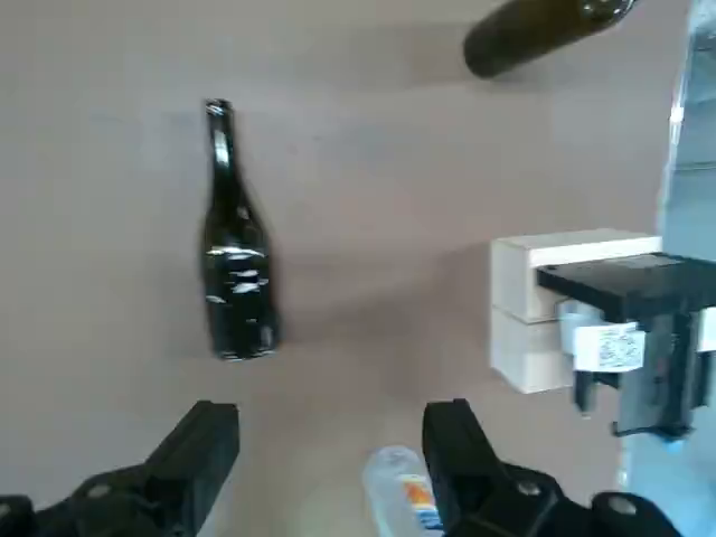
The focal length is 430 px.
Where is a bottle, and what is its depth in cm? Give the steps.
Pixel: (235, 263)
Endpoints: (213, 100), (248, 358)
Span in the image = √((248 - 213)² + (358 - 100)²) = 260 px
Actual span ≈ 29.1 cm
Depth = focal length · actual span / span in the image = 430 · 29.1 / 260 = 48.1 cm
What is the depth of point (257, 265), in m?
0.490
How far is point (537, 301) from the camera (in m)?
0.551
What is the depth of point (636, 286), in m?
0.435
